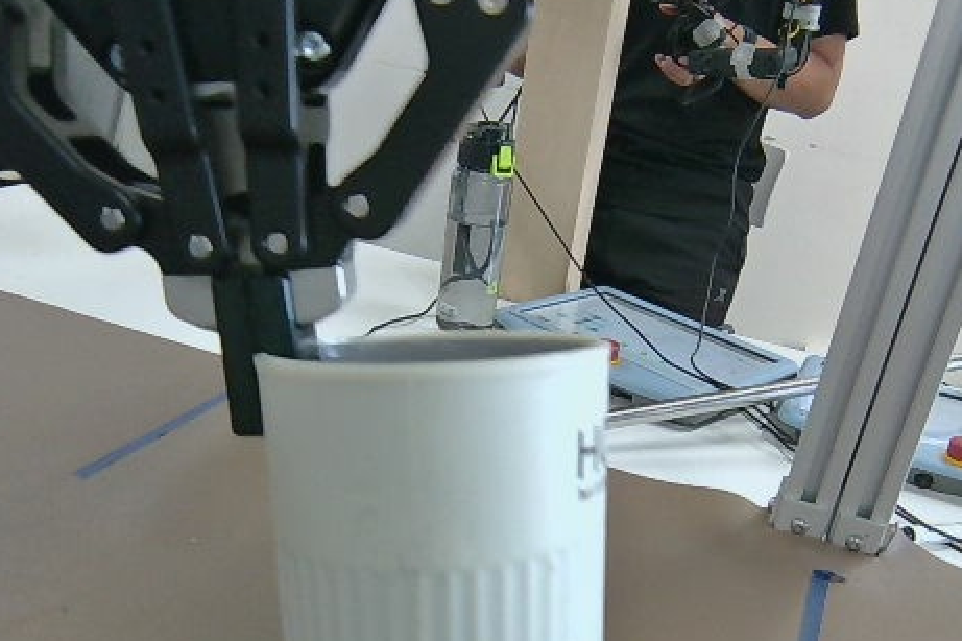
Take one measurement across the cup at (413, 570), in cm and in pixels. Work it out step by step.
Physical size ≈ 6.8 cm
Opposite edges: (280, 581), (605, 555)
Size in the image = √((605 − 280)² + (581 − 555)²) = 326 px
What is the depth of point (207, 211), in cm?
20.1
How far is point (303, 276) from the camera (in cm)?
20.9
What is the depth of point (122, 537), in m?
0.495
